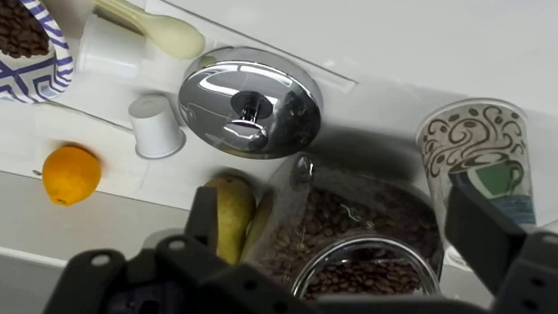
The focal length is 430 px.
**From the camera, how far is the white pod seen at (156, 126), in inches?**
Roughly 15.0 in

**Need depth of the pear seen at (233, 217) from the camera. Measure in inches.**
Roughly 17.8 in

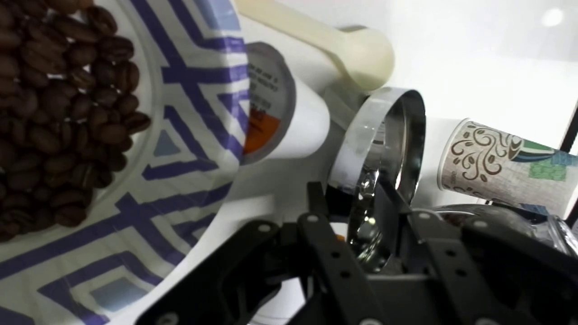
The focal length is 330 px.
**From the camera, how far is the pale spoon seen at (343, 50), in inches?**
Roughly 7.6 in

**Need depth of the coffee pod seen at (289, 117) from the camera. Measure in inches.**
Roughly 4.9 in

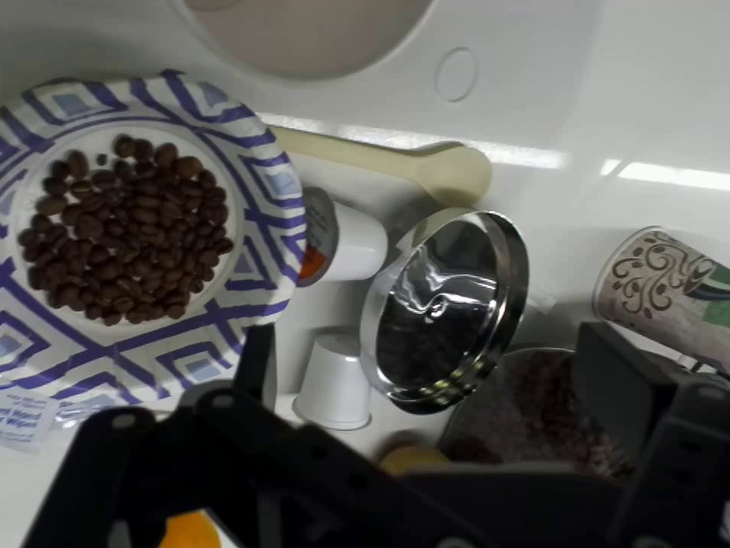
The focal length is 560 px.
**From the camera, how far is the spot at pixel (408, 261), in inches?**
Roughly 12.0 in

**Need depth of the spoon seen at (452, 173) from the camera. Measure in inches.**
Roughly 13.1 in

